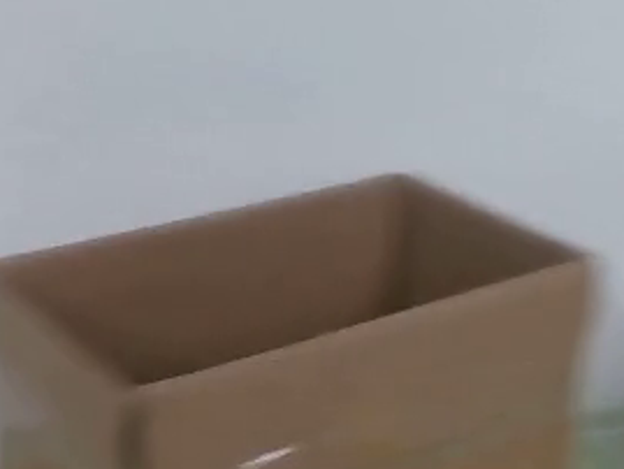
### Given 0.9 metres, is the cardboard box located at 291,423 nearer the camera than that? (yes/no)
yes

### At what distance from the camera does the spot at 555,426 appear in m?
Depth: 0.538 metres.

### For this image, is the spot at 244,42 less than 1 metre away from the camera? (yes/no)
yes

